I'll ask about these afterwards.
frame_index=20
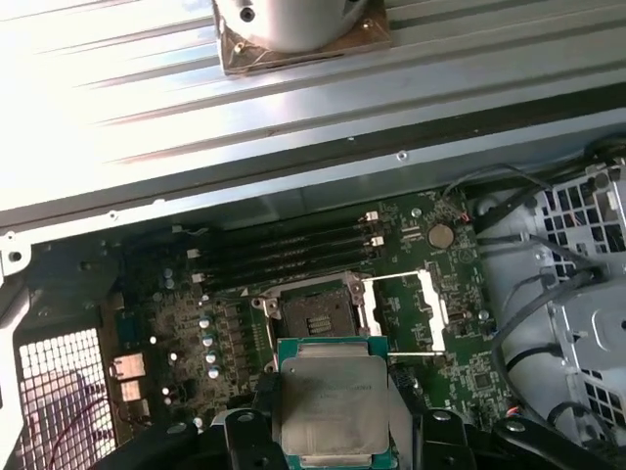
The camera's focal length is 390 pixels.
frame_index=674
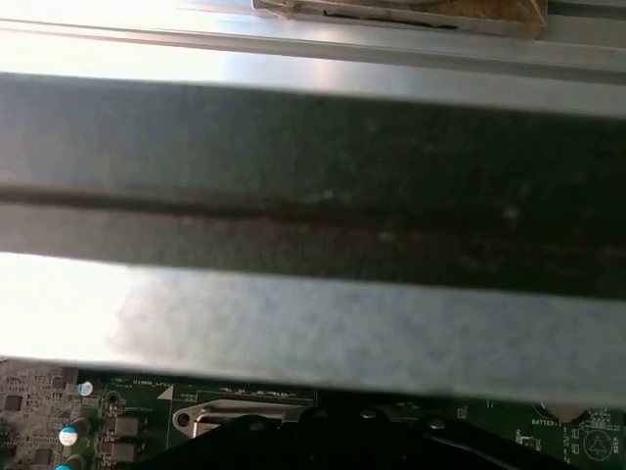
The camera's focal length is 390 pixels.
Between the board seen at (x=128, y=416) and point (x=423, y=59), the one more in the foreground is the board seen at (x=128, y=416).
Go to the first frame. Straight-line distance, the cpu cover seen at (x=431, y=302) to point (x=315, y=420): 19.3 cm.
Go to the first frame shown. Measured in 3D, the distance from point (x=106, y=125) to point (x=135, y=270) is 14.5 cm.
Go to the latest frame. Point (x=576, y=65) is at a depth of 21.1 cm.
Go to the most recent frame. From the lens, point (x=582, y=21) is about 21.5 cm away.
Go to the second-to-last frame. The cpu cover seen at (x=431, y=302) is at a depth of 31.9 cm.
